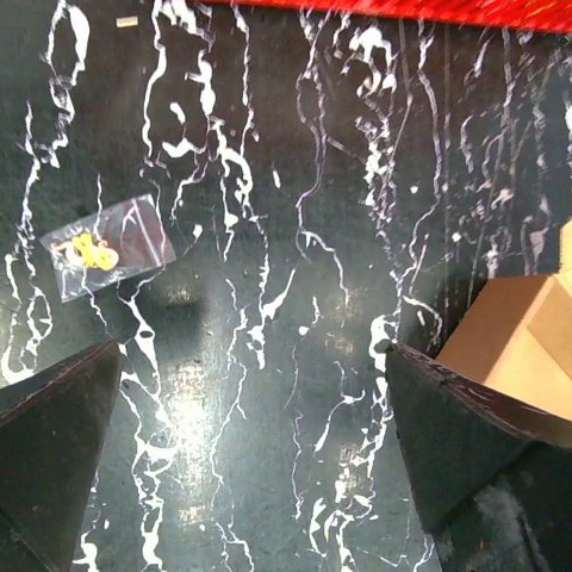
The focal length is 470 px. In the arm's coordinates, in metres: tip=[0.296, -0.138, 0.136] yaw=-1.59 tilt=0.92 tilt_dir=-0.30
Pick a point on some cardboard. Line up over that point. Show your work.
Cardboard: at (548, 340)
Where the gripper would land: (176, 323)
Error right in the image ≈ 0.282 m
Error up in the image ≈ -0.018 m
Image right, in the arm's axes = (cos(yaw), sin(yaw)) = (cos(-1.59), sin(-1.59)) = (-0.019, -1.000)
Image up, in the arm's axes = (-sin(yaw), cos(yaw)) = (1.000, -0.019)
Move = error right * image right + error up * image up = 0.282 * (-0.019, -1.000) + (-0.018) * (1.000, -0.019) = (-0.023, -0.282) m
Goal = tip + move = (0.296, -0.138) + (-0.023, -0.282) = (0.273, -0.420) m
Distance to move = sqrt((-0.023)^2 + (-0.282)^2) = 0.283 m
Lined up to begin with (within 0.02 m)? 0.283 >= 0.02, so no
